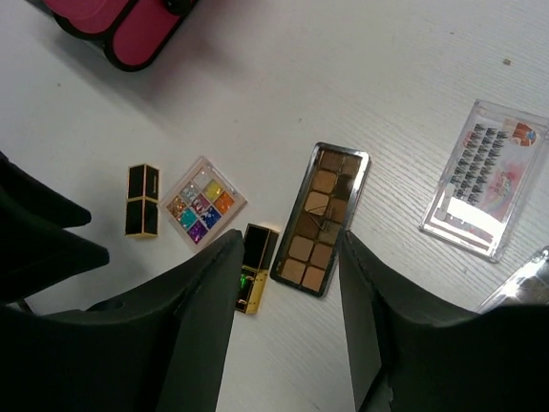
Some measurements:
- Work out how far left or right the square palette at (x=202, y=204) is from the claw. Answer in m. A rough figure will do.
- 0.10m left
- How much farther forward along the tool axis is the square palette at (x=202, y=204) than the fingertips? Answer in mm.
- 147mm
